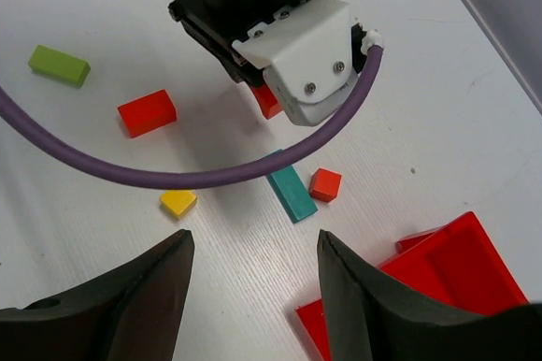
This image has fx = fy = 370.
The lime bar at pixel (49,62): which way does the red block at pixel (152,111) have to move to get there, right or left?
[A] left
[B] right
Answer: A
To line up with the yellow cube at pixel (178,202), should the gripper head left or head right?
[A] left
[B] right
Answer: A
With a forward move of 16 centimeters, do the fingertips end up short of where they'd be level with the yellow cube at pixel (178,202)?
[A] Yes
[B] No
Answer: B
